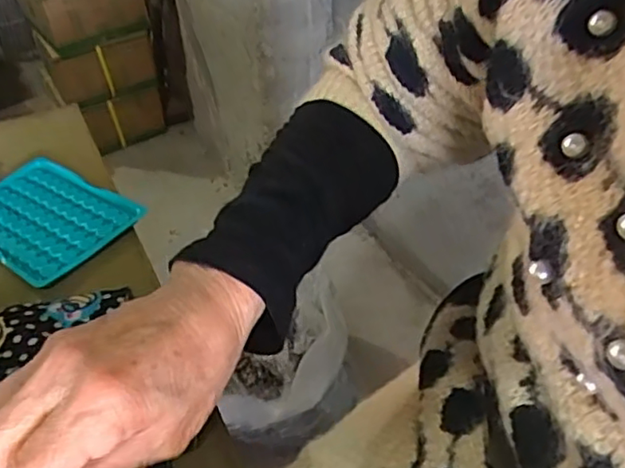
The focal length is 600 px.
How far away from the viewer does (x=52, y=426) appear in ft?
0.749

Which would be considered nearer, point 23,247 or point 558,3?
point 558,3

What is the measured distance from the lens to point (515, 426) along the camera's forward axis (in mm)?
244

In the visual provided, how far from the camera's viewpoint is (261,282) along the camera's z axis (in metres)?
0.294

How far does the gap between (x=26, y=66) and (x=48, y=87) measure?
0.559 metres

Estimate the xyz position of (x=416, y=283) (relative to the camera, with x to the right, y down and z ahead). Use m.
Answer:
(0.233, 0.111, 1.421)

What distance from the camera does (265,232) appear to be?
310mm

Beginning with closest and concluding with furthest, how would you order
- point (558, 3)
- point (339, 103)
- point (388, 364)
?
point (558, 3), point (339, 103), point (388, 364)

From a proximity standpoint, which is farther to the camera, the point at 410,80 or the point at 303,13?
the point at 303,13

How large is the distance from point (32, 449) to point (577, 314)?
19.7 cm

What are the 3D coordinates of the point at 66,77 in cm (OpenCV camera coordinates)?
(-72.7, -46.2, 169.2)

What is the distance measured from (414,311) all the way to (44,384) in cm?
123.8

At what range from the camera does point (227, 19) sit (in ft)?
4.163

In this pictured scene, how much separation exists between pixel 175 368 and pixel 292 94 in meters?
1.096

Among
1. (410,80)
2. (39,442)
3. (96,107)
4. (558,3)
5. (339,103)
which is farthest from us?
(96,107)

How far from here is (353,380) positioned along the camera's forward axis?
1.201 m

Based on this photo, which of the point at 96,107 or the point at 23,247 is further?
the point at 96,107

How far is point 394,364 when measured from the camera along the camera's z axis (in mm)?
1235

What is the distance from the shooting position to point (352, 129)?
1.176 feet

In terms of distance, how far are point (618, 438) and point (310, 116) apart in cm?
23.4

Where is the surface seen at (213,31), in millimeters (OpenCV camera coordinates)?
(-218, -446, 1279)

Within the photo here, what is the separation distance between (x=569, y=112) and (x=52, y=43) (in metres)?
1.672

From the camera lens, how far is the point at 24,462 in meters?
0.226
